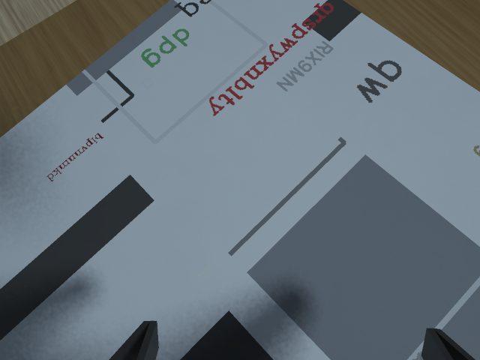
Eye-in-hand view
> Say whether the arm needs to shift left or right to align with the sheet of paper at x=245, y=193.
Left.
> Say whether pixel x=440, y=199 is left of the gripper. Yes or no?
No.
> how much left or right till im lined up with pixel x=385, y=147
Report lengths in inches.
Right: 1.7 inches.
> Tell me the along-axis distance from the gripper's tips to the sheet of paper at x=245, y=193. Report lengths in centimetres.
6.7 centimetres.
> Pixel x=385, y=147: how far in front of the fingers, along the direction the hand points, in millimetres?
75 millimetres.
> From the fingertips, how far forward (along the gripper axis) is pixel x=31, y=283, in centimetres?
5.0 centimetres.
